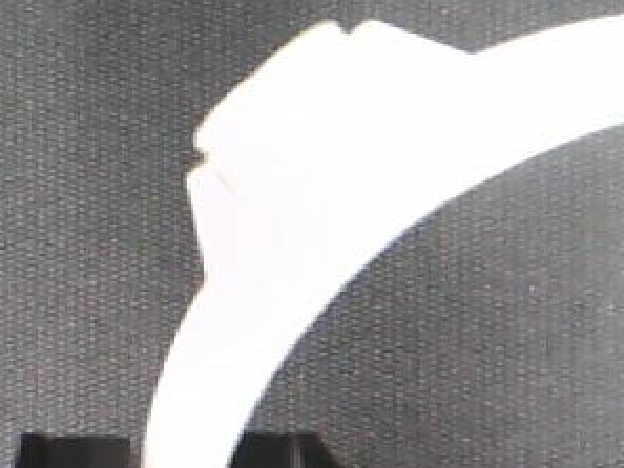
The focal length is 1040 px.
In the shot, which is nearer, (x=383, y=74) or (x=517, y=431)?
(x=383, y=74)

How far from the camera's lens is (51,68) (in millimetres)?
239

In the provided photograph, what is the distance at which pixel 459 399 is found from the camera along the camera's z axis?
9.54 inches

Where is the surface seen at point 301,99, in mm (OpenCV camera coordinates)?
(-1, -16, 122)

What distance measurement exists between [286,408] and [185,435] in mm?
140

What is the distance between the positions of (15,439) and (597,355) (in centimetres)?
13.4

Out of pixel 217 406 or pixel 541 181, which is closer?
pixel 217 406

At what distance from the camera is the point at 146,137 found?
0.786ft

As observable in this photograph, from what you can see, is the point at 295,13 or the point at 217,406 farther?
the point at 295,13

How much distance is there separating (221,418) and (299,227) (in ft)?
0.067

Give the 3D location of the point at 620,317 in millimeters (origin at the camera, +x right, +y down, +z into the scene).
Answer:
(67, 19, 243)

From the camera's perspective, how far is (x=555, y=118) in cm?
10.6

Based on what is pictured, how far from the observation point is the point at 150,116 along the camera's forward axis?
0.239 meters

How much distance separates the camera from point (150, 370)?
24.0cm

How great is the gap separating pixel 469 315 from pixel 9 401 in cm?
10.8

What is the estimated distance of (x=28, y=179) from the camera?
23.9 cm

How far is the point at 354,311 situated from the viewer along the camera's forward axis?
241 millimetres

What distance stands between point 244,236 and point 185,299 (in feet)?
0.434

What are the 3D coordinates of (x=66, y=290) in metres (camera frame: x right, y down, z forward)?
(-0.058, 0.013, 0.240)

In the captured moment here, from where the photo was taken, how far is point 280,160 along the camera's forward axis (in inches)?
4.45

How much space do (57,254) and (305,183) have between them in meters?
0.145
